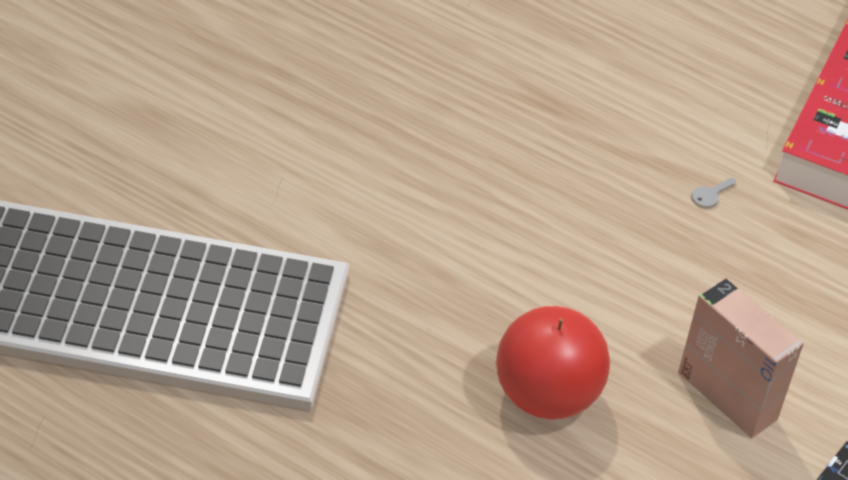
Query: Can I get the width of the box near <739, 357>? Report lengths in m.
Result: ~0.08 m
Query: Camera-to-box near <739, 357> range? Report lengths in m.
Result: ~1.34 m
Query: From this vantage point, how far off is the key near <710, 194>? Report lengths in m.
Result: ~1.52 m
